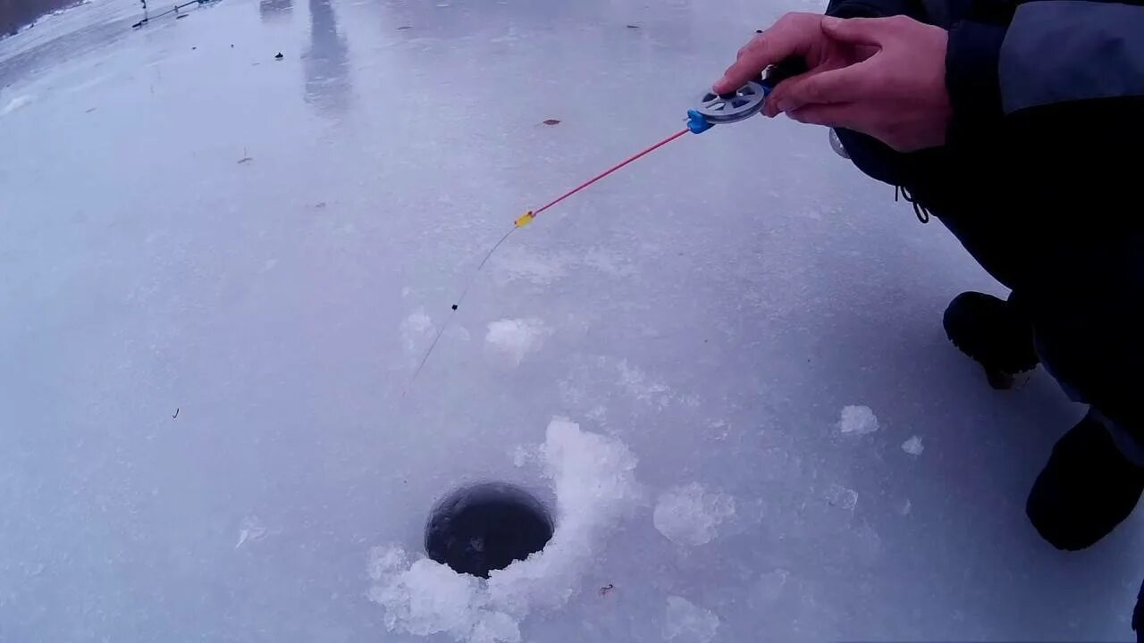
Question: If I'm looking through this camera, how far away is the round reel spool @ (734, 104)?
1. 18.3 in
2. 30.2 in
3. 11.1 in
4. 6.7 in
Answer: 2.

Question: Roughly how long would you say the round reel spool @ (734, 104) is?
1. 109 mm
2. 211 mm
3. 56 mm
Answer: 3.

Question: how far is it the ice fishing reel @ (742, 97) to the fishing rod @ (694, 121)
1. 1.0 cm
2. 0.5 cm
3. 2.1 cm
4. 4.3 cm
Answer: 4.

